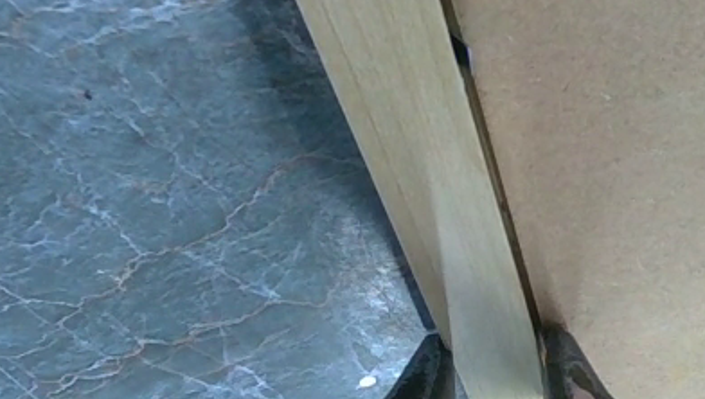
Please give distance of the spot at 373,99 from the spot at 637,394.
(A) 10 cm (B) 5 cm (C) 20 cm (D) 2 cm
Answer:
A
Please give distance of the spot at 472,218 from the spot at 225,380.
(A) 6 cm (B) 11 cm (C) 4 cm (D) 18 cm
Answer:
A
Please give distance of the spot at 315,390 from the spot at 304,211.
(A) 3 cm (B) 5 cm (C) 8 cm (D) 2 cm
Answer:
B
